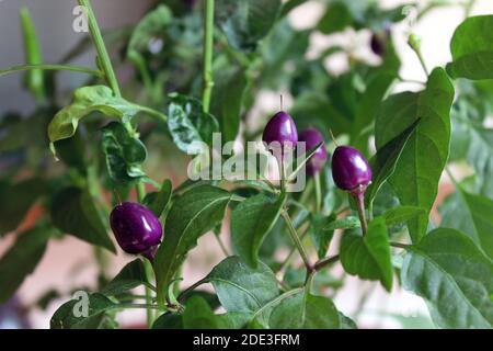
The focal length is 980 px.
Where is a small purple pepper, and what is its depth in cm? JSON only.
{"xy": [136, 229], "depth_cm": 31.3}
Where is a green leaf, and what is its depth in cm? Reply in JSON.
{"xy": [419, 145], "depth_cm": 32.9}
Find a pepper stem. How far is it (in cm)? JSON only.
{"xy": [360, 206], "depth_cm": 31.4}
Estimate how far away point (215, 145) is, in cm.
36.6
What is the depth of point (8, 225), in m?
0.472
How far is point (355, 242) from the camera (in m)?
0.299
